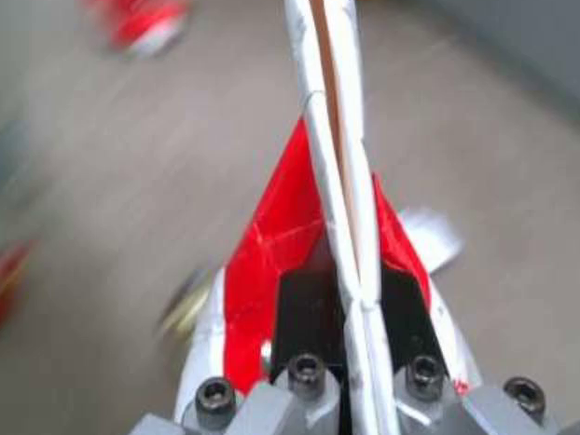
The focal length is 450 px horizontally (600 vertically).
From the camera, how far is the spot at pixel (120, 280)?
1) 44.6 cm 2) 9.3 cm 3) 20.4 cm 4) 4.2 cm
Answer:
1
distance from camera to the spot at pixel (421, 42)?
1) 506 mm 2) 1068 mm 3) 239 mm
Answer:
2
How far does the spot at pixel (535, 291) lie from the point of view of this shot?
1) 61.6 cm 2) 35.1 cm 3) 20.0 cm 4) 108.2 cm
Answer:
1
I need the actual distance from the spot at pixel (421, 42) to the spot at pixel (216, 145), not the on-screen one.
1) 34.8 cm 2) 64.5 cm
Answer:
2
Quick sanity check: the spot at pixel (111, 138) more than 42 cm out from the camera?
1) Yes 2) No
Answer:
1
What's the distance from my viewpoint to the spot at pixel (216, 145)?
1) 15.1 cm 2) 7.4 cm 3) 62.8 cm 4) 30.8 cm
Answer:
3
